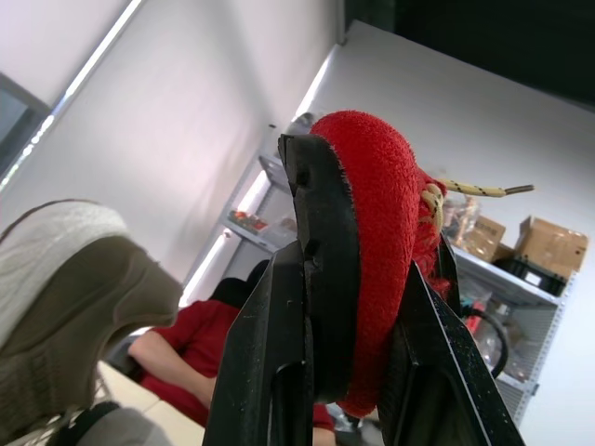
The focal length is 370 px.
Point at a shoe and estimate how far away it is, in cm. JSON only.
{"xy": [79, 287], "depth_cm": 20.6}
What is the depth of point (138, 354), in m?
0.941
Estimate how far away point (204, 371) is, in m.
1.019
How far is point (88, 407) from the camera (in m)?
0.216
